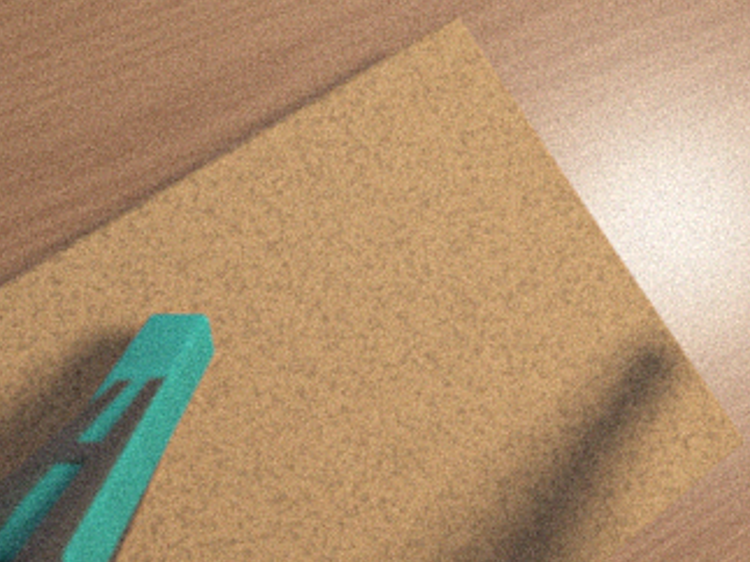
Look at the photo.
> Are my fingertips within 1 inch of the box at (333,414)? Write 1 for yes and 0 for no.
0
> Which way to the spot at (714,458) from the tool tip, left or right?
right
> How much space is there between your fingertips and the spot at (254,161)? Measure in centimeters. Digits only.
5.9
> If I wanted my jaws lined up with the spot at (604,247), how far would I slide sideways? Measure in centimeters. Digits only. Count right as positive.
+1.5
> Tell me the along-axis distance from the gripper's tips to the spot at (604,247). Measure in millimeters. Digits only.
34
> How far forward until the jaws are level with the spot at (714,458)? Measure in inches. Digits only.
0.6
